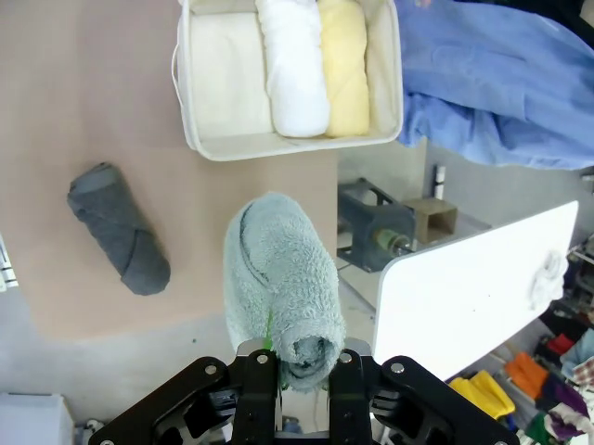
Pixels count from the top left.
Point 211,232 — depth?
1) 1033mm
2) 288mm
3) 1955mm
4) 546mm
4
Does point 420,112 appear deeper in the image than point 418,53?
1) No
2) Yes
2
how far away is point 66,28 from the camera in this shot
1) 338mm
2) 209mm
1
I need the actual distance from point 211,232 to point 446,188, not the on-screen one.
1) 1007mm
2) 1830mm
2
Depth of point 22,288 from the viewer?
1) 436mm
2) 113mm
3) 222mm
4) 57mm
1
